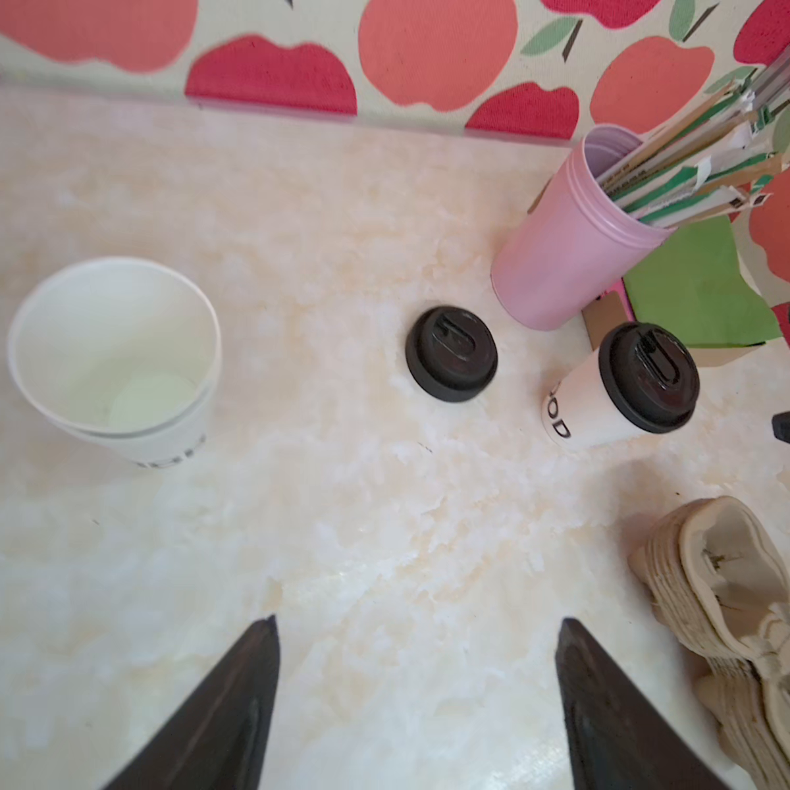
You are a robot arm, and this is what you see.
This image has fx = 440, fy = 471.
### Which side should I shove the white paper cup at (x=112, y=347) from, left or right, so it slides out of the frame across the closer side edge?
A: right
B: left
A

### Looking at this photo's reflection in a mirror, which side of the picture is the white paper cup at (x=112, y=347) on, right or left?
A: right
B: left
A

